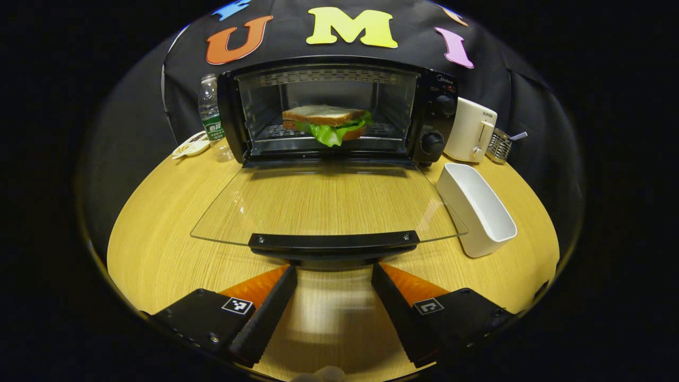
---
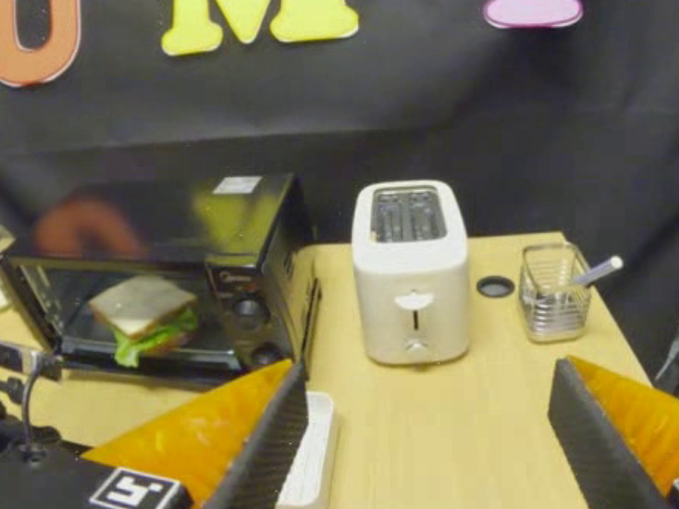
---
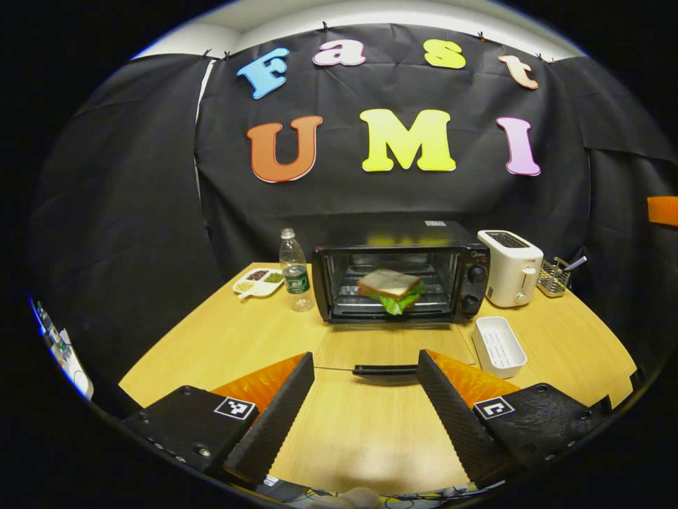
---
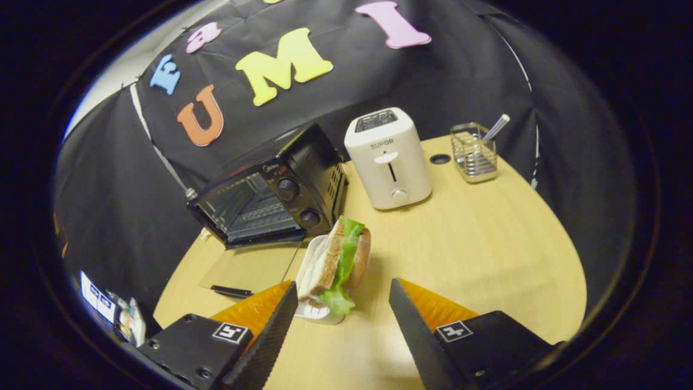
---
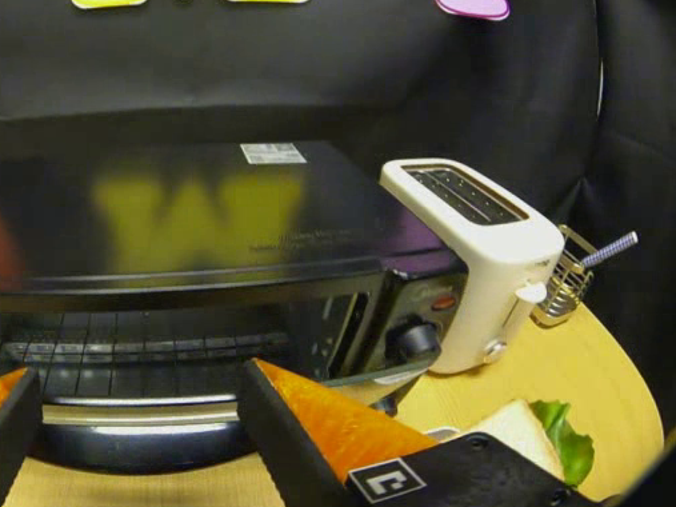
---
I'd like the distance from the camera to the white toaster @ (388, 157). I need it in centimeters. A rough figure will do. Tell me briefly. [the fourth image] About 30 cm from the camera.
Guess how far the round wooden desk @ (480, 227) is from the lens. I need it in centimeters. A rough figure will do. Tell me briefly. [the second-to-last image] Around 26 cm.
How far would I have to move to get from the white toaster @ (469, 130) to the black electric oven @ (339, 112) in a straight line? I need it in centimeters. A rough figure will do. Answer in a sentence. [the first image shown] That's roughly 25 cm.
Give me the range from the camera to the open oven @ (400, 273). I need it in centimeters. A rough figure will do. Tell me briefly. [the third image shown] Maybe 49 cm.
